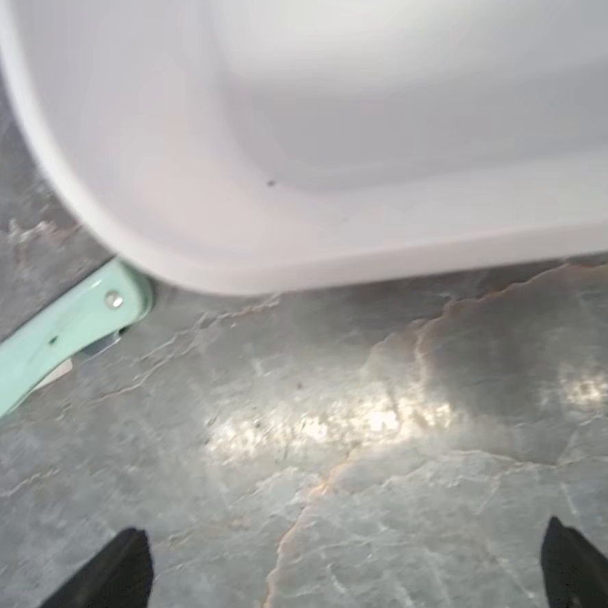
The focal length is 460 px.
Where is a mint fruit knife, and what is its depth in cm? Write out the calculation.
Location: (82, 321)
Edge pixels: (37, 314), (71, 361)
Apparent span = √((71 - 37)² + (361 - 314)²) = 58 px
Physical span ≈ 2.1 cm
Distance = focal length × physical span / apparent span = 460 × 2.1 / 58 = 16.7 cm
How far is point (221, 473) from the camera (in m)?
0.178
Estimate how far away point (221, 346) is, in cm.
16.9
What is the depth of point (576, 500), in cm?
15.0
